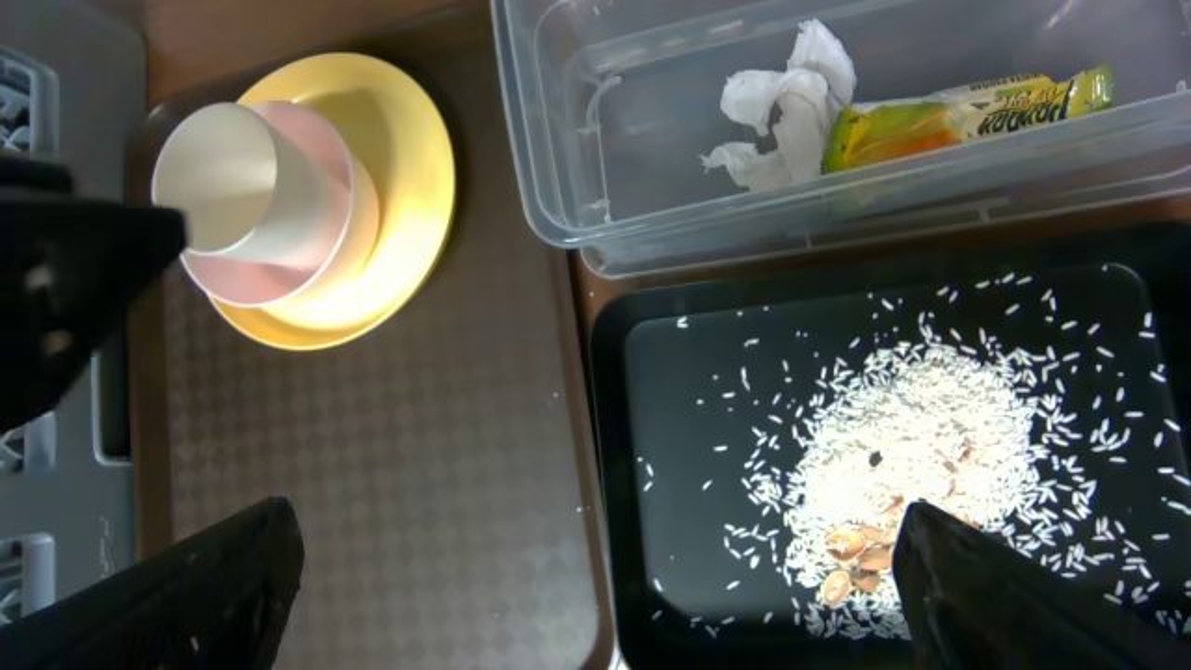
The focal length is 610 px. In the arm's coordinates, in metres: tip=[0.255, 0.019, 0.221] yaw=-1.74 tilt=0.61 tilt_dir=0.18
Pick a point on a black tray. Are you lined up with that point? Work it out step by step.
Black tray: at (689, 428)
Where the gripper would land if lowered vertically: (693, 460)
Error right in the image ≈ -0.002 m
Error up in the image ≈ 0.016 m
Image right, in the arm's axes = (cos(yaw), sin(yaw)) = (cos(-1.74), sin(-1.74)) = (-0.168, -0.986)
Image up, in the arm's axes = (-sin(yaw), cos(yaw)) = (0.986, -0.168)
Move = error right × image right + error up × image up = -0.002 × (-0.168, -0.986) + 0.016 × (0.986, -0.168) = (0.016, -0.001) m
Target = tip + move = (0.255, 0.019) + (0.016, -0.001) = (0.271, 0.018) m
Length of the move = √(0.016² + (-0.001)²) = 0.016 m
Lined up (within 0.02 m)? 0.016 < 0.02, so yes
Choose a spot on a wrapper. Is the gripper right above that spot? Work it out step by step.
Wrapper: at (950, 114)
Where the gripper would land if lowered vertically: (693, 460)
Error right in the image ≈ 0.121 m
Error up in the image ≈ 0.159 m
Image right, in the arm's axes = (cos(yaw), sin(yaw)) = (cos(-1.74), sin(-1.74)) = (-0.168, -0.986)
Image up, in the arm's axes = (-sin(yaw), cos(yaw)) = (0.986, -0.168)
Move = error right × image right + error up × image up = 0.121 × (-0.168, -0.986) + 0.159 × (0.986, -0.168) = (0.136, -0.146) m
Target = tip + move = (0.255, 0.019) + (0.136, -0.146) = (0.391, -0.127) m
Length of the move = √(0.136² + (-0.146)²) = 0.200 m
Lined up (within 0.02 m)? 0.200 ≥ 0.02, so no
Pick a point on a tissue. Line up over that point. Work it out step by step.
Tissue: at (786, 103)
Where the gripper would land if lowered vertically: (693, 460)
Error right in the image ≈ 0.050 m
Error up in the image ≈ 0.171 m
Image right, in the arm's axes = (cos(yaw), sin(yaw)) = (cos(-1.74), sin(-1.74)) = (-0.168, -0.986)
Image up, in the arm's axes = (-sin(yaw), cos(yaw)) = (0.986, -0.168)
Move = error right × image right + error up × image up = 0.050 × (-0.168, -0.986) + 0.171 × (0.986, -0.168) = (0.160, -0.078) m
Target = tip + move = (0.255, 0.019) + (0.160, -0.078) = (0.415, -0.059) m
Length of the move = √(0.160² + (-0.078)²) = 0.178 m
Lined up before moving (within 0.02 m)? 0.178 ≥ 0.02, so no
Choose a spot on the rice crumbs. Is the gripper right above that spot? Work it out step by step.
Rice crumbs: at (914, 438)
Where the gripper would land if lowered vertically: (693, 460)
Error right in the image ≈ 0.106 m
Error up in the image ≈ 0.012 m
Image right, in the arm's axes = (cos(yaw), sin(yaw)) = (cos(-1.74), sin(-1.74)) = (-0.168, -0.986)
Image up, in the arm's axes = (-sin(yaw), cos(yaw)) = (0.986, -0.168)
Move = error right × image right + error up × image up = 0.106 × (-0.168, -0.986) + 0.012 × (0.986, -0.168) = (-0.006, -0.107) m
Target = tip + move = (0.255, 0.019) + (-0.006, -0.107) = (0.249, -0.088) m
Length of the move = √((-0.006)² + (-0.107)²) = 0.107 m
Lined up (within 0.02 m)? 0.107 ≥ 0.02, so no
